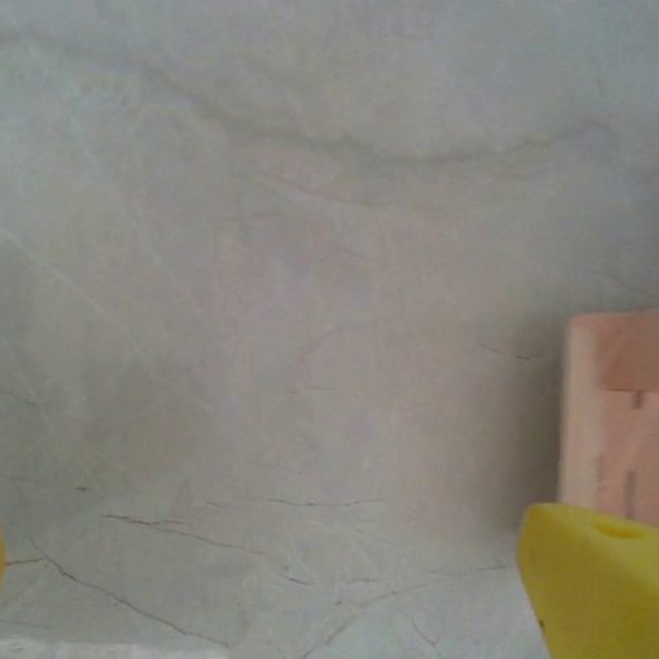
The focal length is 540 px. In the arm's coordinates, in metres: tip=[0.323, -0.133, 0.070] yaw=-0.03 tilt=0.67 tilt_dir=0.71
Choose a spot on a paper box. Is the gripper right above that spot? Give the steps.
Paper box: pixel (633, 412)
Going straight down, the gripper lands at: (155, 466)
Error right in the picture ≈ 0.192 m
Error up in the picture ≈ -0.001 m
Picture right, in the arm's axes = (cos(yaw), sin(yaw)) = (cos(-0.03), sin(-0.03)) = (1.000, -0.030)
Picture up, in the arm's axes = (-sin(yaw), cos(yaw)) = (0.030, 1.000)
Move = error right · picture right + error up · picture up = 0.192 · (1.000, -0.030) + (-0.001) · (0.030, 1.000) = (0.192, -0.007) m
Goal = tip + move = (0.323, -0.133) + (0.192, -0.007) = (0.515, -0.140) m
Distance to move = √(0.192² + (-0.007)²) = 0.192 m
Lined up (within 0.02 m)? 0.192 ≥ 0.02, so no
